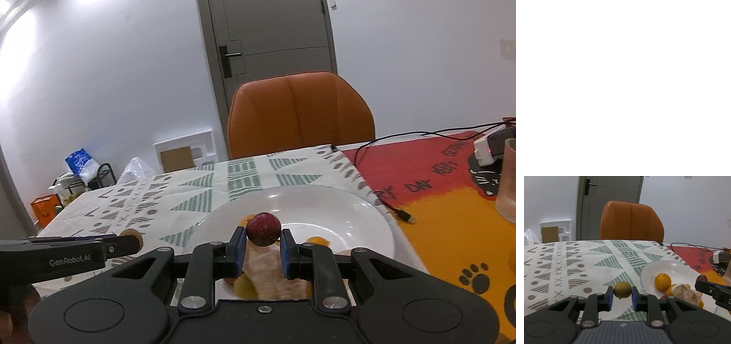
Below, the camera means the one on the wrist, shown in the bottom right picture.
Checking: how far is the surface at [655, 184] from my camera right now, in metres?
Roughly 1.24 metres
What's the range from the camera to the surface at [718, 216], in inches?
Roughly 25 inches
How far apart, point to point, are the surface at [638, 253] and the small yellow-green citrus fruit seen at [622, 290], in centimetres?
Roughly 29 centimetres
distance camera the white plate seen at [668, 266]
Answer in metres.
Roughly 0.33 metres
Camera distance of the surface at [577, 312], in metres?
Roughly 0.08 metres
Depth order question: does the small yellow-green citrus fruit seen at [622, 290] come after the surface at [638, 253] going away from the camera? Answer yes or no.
No
